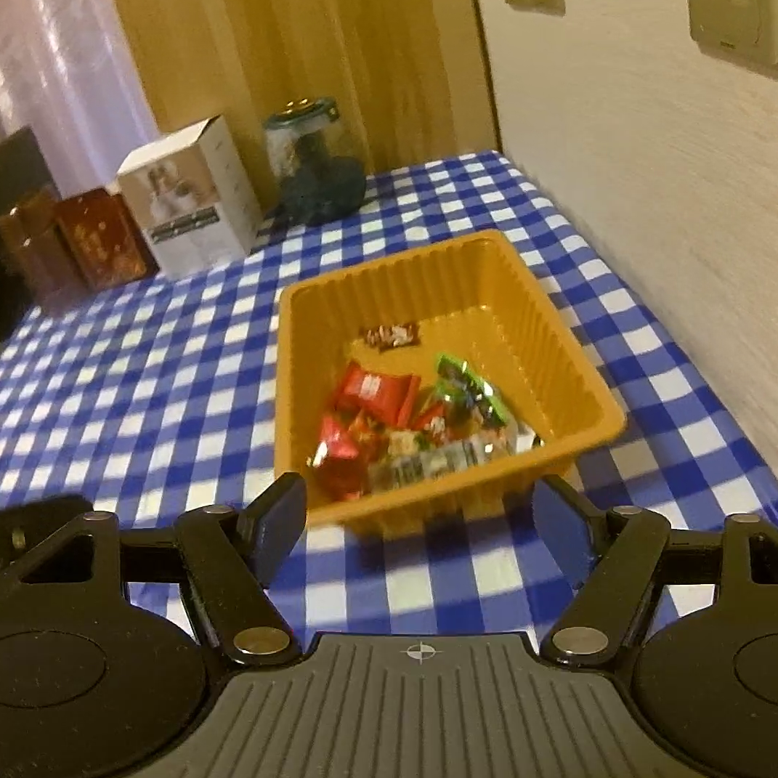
### Is the orange tray near (471,295) or the jar near (318,173) bigger in real life?
The orange tray

### Taking the jar near (318,173) as the fixed target, in which direction, right or left, must the orange tray near (471,295) travel within the frame?
Left

### As seen in the frame, should the orange tray near (471,295) be carried up or down to reach the jar near (318,173)?
Up

